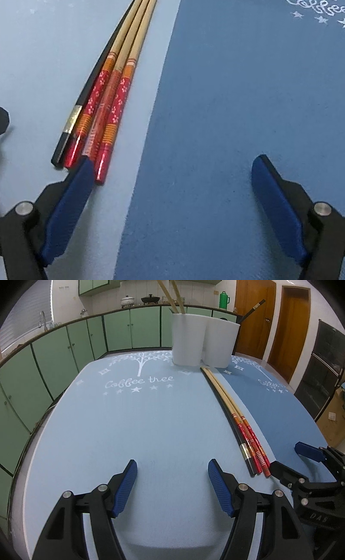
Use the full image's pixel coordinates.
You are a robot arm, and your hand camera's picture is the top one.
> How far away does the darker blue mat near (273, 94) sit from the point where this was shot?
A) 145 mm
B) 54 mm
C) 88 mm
A
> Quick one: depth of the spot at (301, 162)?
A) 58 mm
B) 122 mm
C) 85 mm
B
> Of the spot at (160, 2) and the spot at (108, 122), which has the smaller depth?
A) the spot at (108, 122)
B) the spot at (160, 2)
A
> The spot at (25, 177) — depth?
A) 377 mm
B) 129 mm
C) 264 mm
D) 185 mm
B
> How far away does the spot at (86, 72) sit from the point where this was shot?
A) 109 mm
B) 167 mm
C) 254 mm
B
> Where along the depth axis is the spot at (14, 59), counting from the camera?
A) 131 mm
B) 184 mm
B
